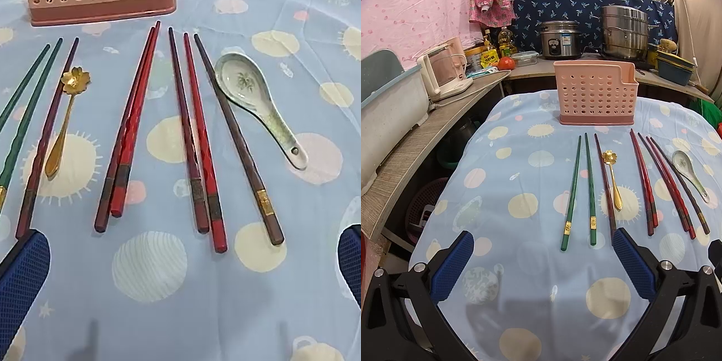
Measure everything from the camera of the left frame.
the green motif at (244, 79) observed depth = 11.6 in
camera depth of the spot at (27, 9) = 16.3 in
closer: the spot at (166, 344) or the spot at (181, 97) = the spot at (166, 344)
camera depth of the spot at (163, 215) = 9.4 in
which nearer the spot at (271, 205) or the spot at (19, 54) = the spot at (271, 205)
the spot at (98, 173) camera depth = 10.2 in
